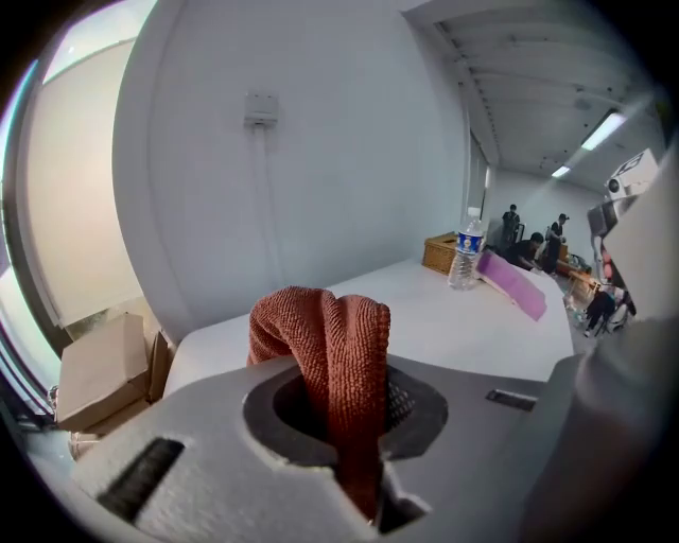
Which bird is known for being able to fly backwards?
The hummingbird
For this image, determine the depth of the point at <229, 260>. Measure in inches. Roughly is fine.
Close to 14 in.
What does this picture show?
A close-up gripper holds a reddish-brown cloth in front of a white table with a plastic bottle, a wicker basket and a purple item, with cardboard boxes to the left and people in the background on the right.
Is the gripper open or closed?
The gripper looks closed, or nearly so, around the fabric it is holding.
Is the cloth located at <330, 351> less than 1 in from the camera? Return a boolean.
False
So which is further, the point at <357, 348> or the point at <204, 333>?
The point at <204, 333> is farther.
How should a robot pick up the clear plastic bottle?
Grip it gently around the middle and keep it upright so the thin plastic isn't crushed.
